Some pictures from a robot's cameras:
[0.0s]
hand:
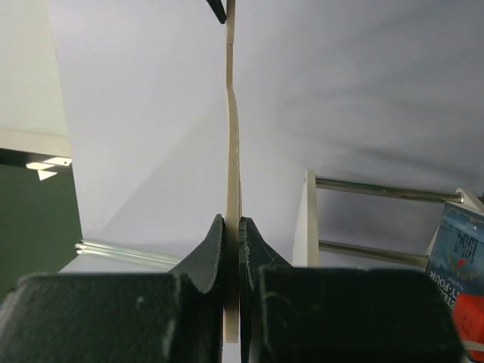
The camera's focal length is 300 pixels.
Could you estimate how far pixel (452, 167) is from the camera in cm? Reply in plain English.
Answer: Maybe 58.7 cm.
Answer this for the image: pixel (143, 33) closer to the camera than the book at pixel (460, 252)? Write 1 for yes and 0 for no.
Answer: 0
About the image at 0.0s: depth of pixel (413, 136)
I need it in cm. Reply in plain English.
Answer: About 58.1 cm.
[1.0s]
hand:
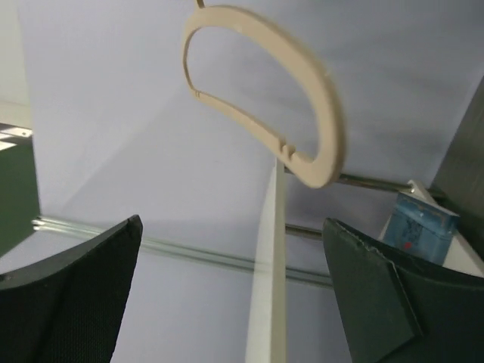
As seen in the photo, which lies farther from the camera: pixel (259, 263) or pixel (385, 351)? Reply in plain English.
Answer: Pixel (259, 263) is the farther one.
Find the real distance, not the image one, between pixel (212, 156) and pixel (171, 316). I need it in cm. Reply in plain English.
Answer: Best guess: 35.9 cm.
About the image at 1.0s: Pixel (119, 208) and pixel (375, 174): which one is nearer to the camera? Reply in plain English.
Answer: Pixel (375, 174) sits closer.
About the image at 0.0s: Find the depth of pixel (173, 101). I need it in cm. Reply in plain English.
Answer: Its depth is about 64.9 cm.
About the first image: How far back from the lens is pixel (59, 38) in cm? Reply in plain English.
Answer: Somewhere near 64.3 cm.
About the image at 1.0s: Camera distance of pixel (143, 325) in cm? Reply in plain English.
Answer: I'd estimate 60.0 cm.
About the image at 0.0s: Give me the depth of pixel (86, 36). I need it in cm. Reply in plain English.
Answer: It's about 62.9 cm away.
